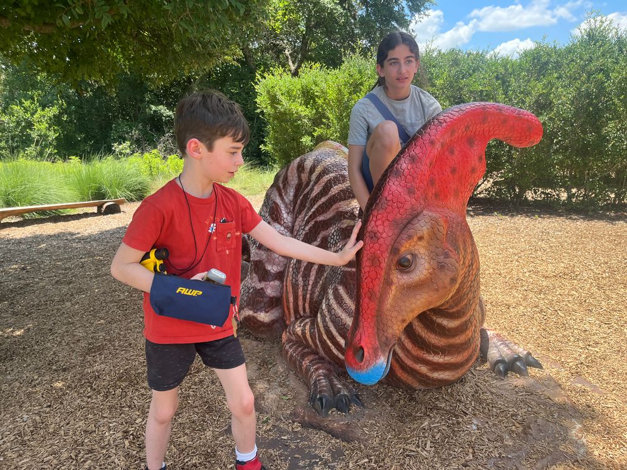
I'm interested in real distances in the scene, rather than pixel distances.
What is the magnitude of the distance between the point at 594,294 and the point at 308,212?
2847 mm

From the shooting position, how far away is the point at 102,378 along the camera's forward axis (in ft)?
9.28

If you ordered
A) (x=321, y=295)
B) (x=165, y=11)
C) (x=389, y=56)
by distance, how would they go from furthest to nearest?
(x=165, y=11) → (x=321, y=295) → (x=389, y=56)

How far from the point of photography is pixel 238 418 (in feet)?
5.91

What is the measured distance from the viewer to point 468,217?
309 inches

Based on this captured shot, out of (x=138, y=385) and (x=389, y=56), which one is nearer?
(x=389, y=56)

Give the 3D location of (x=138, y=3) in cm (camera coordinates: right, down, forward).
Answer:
(-131, -174, 329)

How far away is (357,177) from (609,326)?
254cm

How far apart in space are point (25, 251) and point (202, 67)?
3.68 meters

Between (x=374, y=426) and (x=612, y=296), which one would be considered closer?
(x=374, y=426)

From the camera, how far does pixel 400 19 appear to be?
1959 centimetres

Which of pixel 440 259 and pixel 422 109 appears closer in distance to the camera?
pixel 440 259

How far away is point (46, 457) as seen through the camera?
2156 mm

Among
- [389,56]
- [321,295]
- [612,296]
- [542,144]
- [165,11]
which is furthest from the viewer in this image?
[542,144]

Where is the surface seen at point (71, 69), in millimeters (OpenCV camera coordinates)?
(-2294, -1570, 4160)

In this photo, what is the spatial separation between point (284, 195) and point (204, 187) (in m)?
1.63

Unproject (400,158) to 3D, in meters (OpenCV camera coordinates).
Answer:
(0.30, -0.26, 1.51)

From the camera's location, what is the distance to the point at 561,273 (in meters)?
4.53

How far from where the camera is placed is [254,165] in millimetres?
16531

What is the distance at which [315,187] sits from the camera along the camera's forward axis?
300 cm

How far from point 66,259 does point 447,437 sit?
5.45 metres

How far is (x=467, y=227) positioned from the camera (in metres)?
1.67

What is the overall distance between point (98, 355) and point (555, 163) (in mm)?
7440
